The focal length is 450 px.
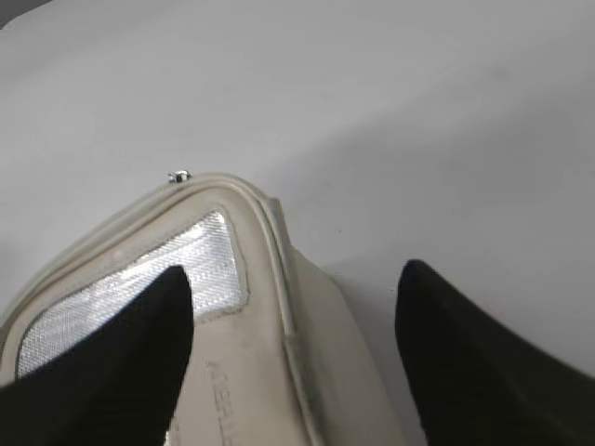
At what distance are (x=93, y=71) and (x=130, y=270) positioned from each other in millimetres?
382

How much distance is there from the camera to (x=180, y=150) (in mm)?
382

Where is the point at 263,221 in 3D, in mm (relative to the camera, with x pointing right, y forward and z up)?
(-11, 142, -5)

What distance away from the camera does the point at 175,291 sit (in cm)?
10.5

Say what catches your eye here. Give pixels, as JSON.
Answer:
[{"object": "small metal glint", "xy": [176, 175]}]

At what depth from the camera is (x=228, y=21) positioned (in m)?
0.44

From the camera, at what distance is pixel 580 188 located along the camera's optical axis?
0.27 m

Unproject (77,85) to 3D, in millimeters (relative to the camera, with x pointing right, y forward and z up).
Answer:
(-226, 468, 122)

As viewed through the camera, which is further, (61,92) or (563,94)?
(61,92)

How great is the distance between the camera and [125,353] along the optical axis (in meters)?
0.08

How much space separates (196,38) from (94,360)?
41.8 centimetres

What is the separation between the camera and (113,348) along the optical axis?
8.1 centimetres

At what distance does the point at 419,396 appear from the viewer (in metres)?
0.11

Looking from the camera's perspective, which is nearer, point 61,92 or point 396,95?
point 396,95

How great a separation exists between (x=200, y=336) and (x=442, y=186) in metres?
0.20

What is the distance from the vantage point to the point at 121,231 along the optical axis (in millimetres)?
165

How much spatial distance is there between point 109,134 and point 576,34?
1.256ft
